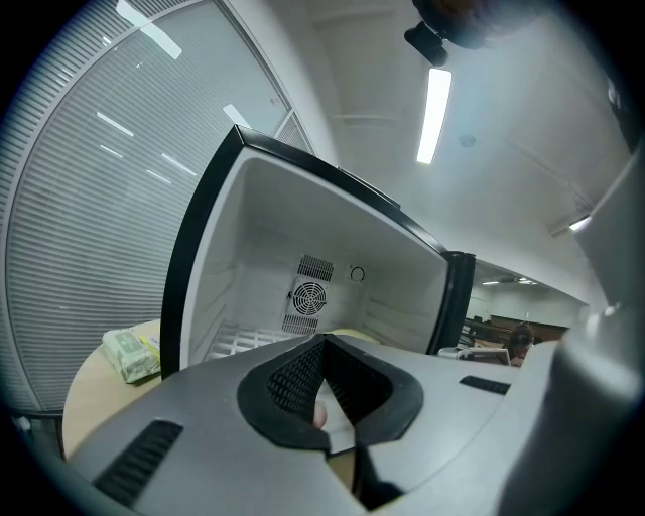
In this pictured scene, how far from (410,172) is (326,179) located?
3040 mm

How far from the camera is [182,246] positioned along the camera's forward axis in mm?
99

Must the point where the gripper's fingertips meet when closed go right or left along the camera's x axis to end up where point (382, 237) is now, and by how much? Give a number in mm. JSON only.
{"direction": "right", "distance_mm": 86}

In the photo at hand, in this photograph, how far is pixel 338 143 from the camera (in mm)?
2030

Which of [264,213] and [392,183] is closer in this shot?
[264,213]

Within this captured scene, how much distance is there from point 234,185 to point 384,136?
266.1 centimetres

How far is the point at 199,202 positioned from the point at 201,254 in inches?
1.74

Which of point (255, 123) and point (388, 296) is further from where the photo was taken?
point (255, 123)

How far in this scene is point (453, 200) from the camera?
6.931 feet

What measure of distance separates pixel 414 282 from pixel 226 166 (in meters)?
0.374

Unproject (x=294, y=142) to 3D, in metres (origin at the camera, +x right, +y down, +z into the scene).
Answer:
(-0.259, -1.130, 1.241)

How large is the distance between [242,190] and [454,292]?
15.08 inches

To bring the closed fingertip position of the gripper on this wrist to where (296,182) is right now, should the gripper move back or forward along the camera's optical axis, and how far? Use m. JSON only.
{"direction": "forward", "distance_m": 0.037}

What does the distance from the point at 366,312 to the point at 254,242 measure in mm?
343

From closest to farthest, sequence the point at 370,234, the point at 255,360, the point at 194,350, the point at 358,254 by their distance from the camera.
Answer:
1. the point at 255,360
2. the point at 194,350
3. the point at 370,234
4. the point at 358,254

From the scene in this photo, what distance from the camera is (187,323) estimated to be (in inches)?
3.94

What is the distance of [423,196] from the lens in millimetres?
2372

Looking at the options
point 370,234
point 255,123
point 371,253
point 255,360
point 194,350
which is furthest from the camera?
point 255,123

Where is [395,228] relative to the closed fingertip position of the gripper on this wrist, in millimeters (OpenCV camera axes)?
(91, -96, 80)

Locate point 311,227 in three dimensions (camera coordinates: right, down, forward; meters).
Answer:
(-0.017, -0.056, 0.257)

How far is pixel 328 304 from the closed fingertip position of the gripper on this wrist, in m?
0.279

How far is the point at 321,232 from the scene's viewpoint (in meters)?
0.272

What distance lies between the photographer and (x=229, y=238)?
16.1 cm

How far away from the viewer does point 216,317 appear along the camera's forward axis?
192 millimetres

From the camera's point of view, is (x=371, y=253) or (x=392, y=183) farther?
(x=392, y=183)

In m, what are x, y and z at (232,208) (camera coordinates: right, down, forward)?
(-0.089, -0.052, 0.135)

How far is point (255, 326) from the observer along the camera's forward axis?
31.0cm
